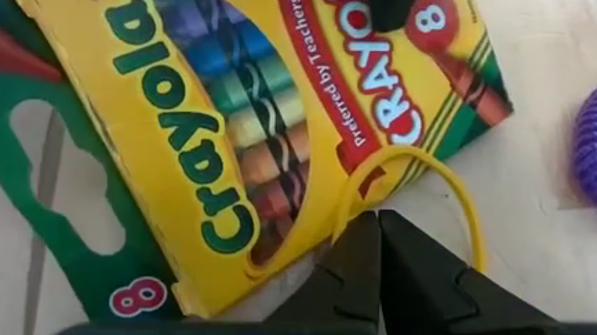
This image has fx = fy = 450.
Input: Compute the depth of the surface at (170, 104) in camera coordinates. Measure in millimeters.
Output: From the lens, the surface at (170, 104) is about 85 mm away.
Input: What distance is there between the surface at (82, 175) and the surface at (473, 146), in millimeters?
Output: The distance from the surface at (82, 175) to the surface at (473, 146) is 97 mm.
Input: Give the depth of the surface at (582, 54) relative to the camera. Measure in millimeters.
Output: The camera sees the surface at (582, 54) at a depth of 142 mm.
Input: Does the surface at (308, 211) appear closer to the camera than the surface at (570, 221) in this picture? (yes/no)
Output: yes
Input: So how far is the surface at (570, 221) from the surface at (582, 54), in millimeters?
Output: Taking depth into account, the surface at (570, 221) and the surface at (582, 54) are 63 mm apart.
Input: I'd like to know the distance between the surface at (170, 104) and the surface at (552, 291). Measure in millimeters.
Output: The surface at (170, 104) and the surface at (552, 291) sit about 100 mm from each other.
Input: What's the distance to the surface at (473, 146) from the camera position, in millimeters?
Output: The distance between the lens and the surface at (473, 146) is 120 mm.
